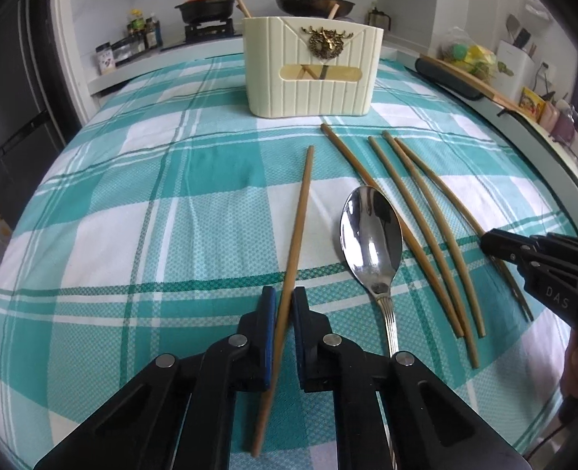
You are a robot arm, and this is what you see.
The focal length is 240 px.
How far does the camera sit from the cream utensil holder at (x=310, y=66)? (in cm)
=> I'd say 20.6cm.
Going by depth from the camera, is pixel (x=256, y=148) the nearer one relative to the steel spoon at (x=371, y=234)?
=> nope
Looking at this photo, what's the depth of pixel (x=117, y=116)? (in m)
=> That's 0.296m.
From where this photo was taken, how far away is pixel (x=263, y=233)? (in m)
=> Somewhere near 0.151m.
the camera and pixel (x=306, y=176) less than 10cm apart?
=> nope
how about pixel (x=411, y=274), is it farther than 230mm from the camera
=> nope
